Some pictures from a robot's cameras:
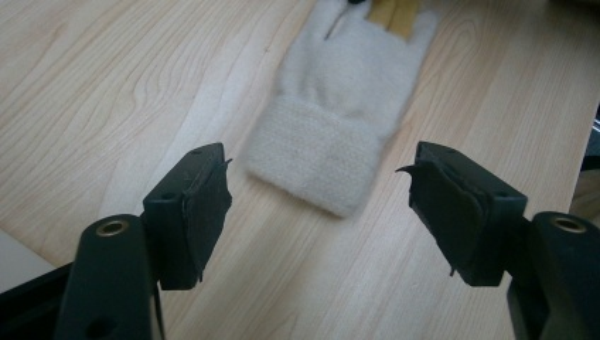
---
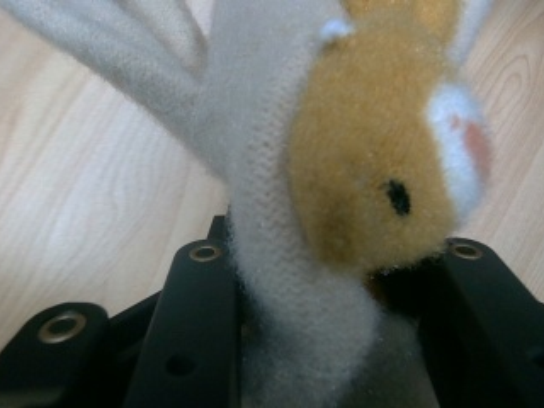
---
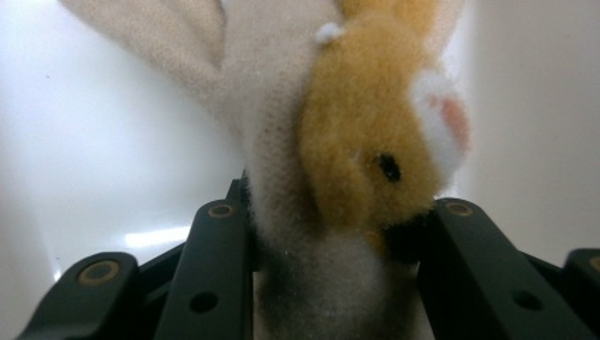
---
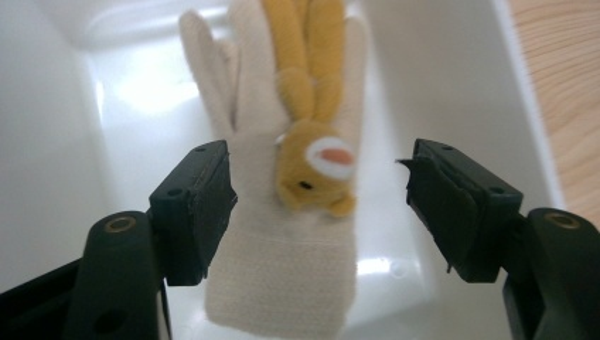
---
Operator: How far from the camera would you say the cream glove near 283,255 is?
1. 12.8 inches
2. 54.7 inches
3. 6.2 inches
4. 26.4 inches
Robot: 3.
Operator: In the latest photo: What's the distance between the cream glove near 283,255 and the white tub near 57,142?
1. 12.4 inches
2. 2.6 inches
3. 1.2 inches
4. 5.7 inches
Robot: 4.
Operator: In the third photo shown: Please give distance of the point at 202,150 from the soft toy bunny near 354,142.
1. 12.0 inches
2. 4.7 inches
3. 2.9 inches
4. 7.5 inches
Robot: 3.
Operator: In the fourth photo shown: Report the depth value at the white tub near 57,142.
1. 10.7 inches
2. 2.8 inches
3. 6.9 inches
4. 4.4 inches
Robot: 3.
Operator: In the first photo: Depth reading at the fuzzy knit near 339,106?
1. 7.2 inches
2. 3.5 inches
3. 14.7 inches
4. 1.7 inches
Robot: 1.
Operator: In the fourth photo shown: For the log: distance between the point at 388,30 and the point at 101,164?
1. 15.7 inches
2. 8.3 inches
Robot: 2.
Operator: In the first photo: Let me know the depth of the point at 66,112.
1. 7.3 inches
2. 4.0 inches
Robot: 1.
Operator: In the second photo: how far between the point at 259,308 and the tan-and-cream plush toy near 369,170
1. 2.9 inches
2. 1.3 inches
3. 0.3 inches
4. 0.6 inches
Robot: 2.
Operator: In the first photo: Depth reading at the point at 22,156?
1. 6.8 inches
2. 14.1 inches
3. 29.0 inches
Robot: 1.
